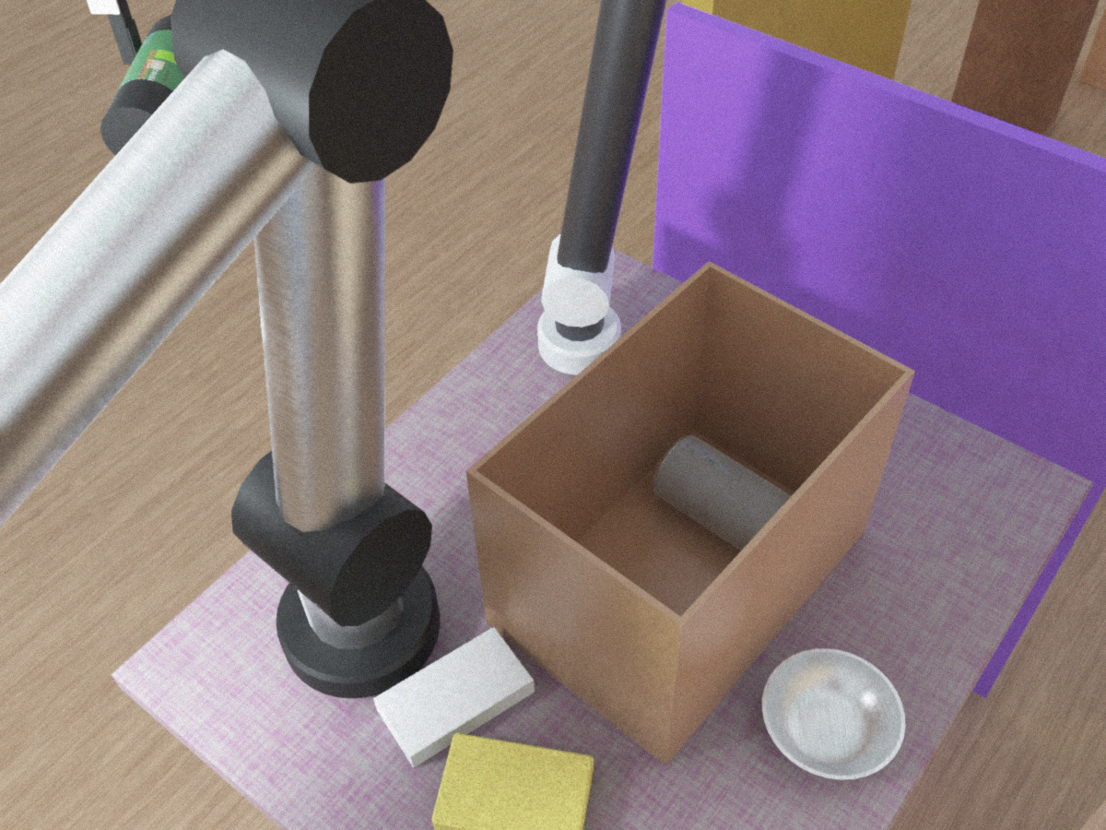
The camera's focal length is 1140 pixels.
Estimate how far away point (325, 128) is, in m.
0.59
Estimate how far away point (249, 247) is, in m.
2.35
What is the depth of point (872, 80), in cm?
114.9
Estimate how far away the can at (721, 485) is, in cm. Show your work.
Real size: about 6.4 cm
Endpoints: (698, 522), (736, 462)
Size in pixels = sqrt((736 - 698)^2 + (522 - 462)^2) = 71 px
Depth = focal length * real size / size in pixels = 1140 * 6.4 / 71 = 102.8 cm
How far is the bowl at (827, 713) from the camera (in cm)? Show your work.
Real size: about 11.2 cm
Endpoints: (763, 713), (904, 713)
Size in pixels = 904 - 763 = 141 px
Depth = focal length * real size / size in pixels = 1140 * 11.2 / 141 = 90.6 cm
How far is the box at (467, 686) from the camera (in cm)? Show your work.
Real size: about 11.8 cm
Endpoints: (393, 733), (515, 656)
Size in pixels = sqrt((515 - 393)^2 + (733 - 656)^2) = 144 px
Depth = focal length * real size / size in pixels = 1140 * 11.8 / 144 = 93.4 cm
